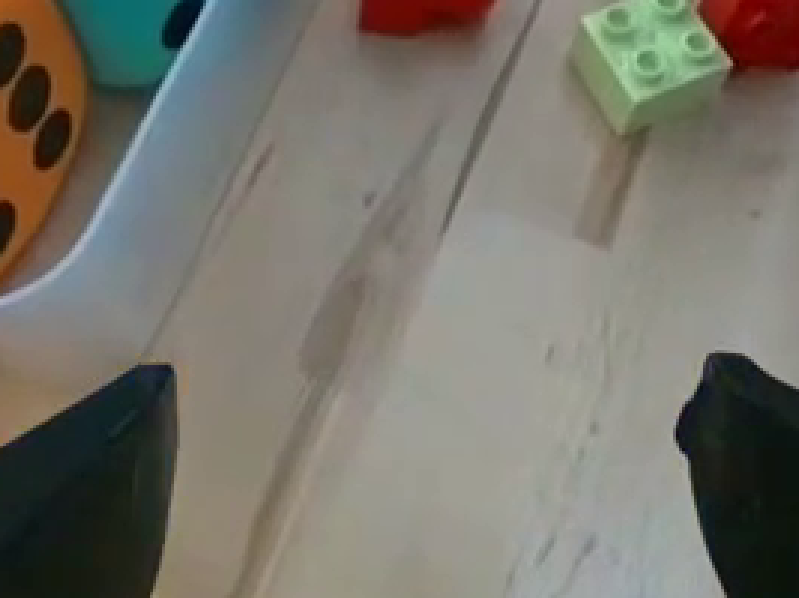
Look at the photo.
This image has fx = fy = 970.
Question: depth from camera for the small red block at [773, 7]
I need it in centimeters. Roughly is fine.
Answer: Approximately 26 cm.

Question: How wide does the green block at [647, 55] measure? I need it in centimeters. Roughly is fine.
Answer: Maybe 4 cm.

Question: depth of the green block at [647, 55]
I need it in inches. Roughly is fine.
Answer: The depth is 11 in.

